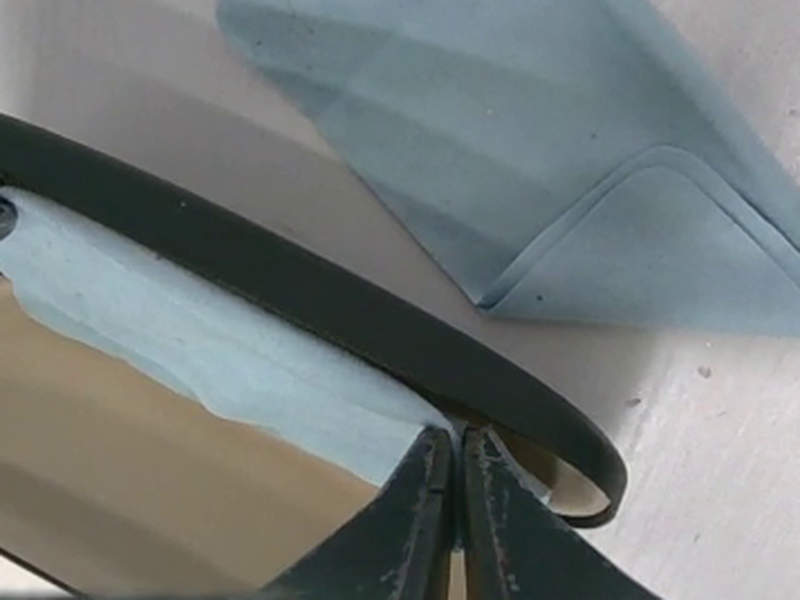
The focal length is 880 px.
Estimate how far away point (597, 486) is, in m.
0.160
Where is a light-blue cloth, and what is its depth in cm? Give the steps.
Location: (464, 39)
Edges: (435, 257), (674, 31)
Span in pixels = sqrt((674 - 435)^2 + (257 - 31)^2) = 329 px
True span ≈ 6.6 cm
Depth = focal length * true span / span in pixels = 880 * 6.6 / 329 = 17.7 cm
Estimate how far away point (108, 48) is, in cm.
19.5
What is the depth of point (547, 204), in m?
0.180
